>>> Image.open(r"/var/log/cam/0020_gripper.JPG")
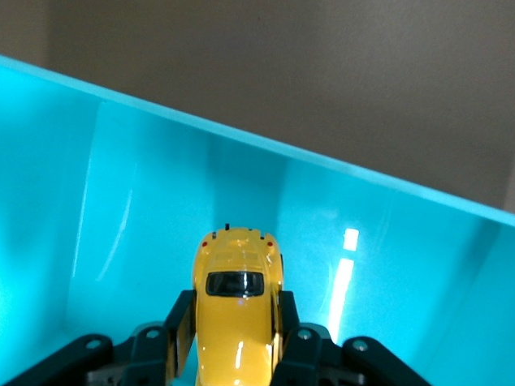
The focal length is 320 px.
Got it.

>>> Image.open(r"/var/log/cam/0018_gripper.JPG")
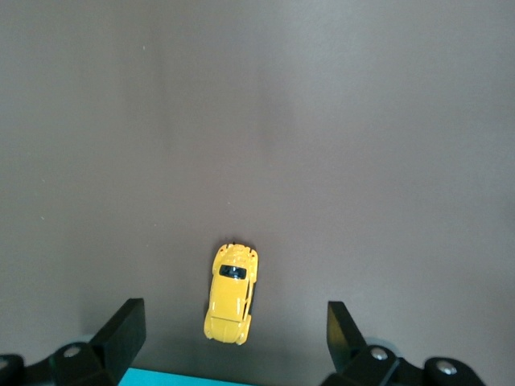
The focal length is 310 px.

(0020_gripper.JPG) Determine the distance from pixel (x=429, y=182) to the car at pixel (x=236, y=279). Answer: Approximately 153 mm.
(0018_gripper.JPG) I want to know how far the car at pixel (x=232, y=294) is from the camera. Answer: Approximately 304 mm.
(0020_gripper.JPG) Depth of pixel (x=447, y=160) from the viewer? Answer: The camera is 208 mm from pixel (x=447, y=160).
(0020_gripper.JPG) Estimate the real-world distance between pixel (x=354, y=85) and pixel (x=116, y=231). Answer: They're about 213 mm apart.
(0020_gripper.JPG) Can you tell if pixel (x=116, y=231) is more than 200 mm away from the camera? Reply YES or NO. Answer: YES
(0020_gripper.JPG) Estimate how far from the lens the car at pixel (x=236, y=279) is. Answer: The camera is 142 mm from the car at pixel (x=236, y=279).
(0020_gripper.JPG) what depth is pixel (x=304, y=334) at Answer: Its depth is about 114 mm.
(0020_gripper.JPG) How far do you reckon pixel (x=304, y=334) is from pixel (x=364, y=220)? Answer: I get 127 mm.
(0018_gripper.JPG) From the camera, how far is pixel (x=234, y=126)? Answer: About 318 mm.
